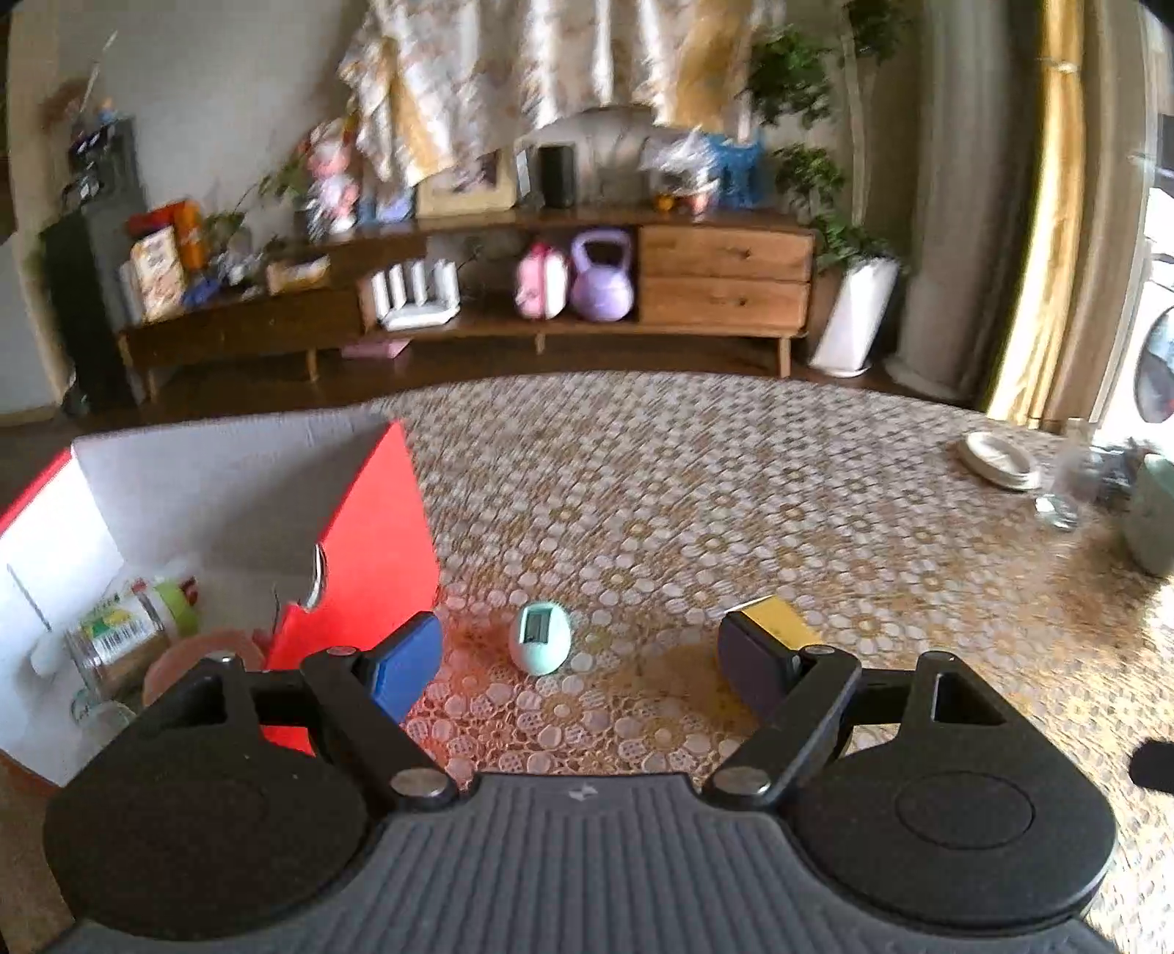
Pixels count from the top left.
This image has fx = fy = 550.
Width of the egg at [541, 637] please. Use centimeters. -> 3.0
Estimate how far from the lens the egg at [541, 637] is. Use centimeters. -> 25.4
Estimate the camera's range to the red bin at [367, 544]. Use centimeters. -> 21.4
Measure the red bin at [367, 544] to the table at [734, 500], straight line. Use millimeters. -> 243
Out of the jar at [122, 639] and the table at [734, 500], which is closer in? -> jar
